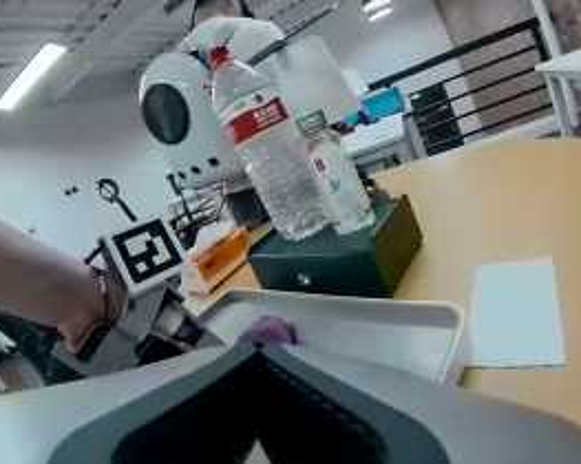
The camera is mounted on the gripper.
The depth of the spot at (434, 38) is four hundred twenty-nine centimetres.
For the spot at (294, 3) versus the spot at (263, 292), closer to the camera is the spot at (263, 292).
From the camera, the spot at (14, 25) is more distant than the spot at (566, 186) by one hundred sixty-eight centimetres.
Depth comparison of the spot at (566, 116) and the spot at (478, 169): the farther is the spot at (566, 116).
